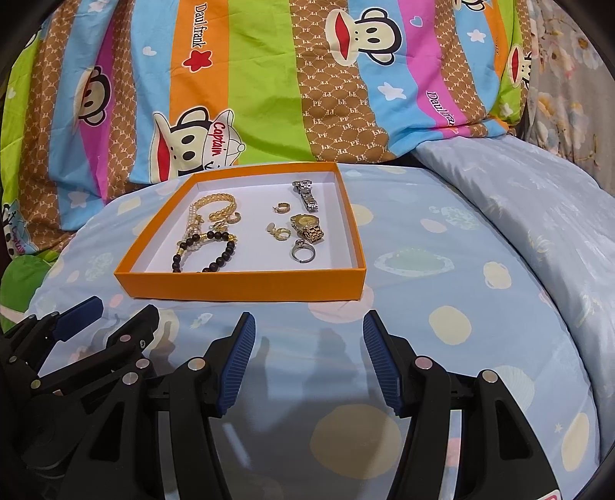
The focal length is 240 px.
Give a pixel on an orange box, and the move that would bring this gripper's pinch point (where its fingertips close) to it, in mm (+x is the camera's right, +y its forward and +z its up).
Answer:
[238,283], offset (-48, 26, 20)

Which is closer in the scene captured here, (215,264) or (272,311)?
(272,311)

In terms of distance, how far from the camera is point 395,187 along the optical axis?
0.304 metres

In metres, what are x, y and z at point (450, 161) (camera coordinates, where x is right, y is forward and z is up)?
(0.222, 0.305, 0.153)

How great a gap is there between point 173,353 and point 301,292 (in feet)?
0.337

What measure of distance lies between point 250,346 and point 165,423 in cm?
8.5

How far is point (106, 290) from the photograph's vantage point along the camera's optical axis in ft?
0.596

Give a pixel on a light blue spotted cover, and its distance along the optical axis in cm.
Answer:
(442,277), 17.9 cm

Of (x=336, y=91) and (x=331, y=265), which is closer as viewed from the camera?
(x=331, y=265)

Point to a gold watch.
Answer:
(308, 227)

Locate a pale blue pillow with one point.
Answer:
(538, 200)

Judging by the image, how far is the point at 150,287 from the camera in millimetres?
161

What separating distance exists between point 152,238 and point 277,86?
1.245ft

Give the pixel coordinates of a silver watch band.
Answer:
(306, 194)

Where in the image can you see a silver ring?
(304,250)

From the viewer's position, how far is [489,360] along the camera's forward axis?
118 millimetres

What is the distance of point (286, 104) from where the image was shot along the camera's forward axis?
0.394m

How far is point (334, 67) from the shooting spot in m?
0.398

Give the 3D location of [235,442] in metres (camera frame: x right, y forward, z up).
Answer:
(-0.041, 0.098, -0.101)

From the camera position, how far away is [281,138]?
0.408m

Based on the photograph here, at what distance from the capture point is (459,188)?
28.7cm

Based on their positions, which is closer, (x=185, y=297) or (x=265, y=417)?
(x=265, y=417)
